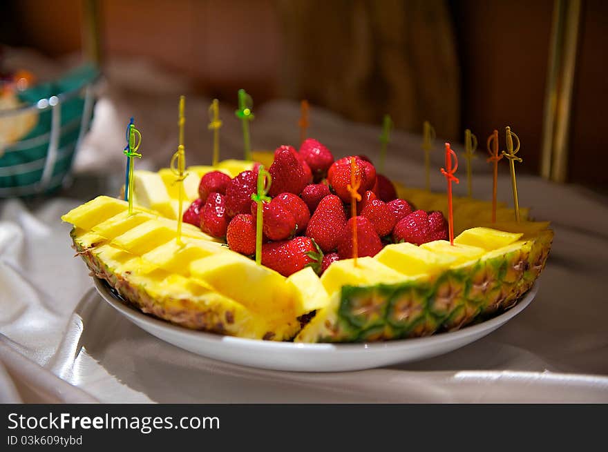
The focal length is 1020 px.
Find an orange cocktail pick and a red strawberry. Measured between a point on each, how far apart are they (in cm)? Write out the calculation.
Orange cocktail pick: pixel (353, 203), depth ≈ 63.8 cm
Red strawberry: pixel (291, 255), depth ≈ 67.0 cm
Difference in the image plane ≈ 5.1 cm
Depth difference = 67.0 - 63.8 = 3.2 cm
Total distance = sqrt(difference in the image plane^2 + depth difference^2) = sqrt(5.1^2 + 3.2^2) = 6.0 cm
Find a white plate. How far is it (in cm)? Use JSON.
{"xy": [311, 350], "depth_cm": 60.4}
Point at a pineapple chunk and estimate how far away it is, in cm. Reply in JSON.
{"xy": [247, 282], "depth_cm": 61.8}
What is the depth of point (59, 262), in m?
0.88
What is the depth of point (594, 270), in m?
0.84
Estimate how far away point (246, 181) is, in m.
0.72
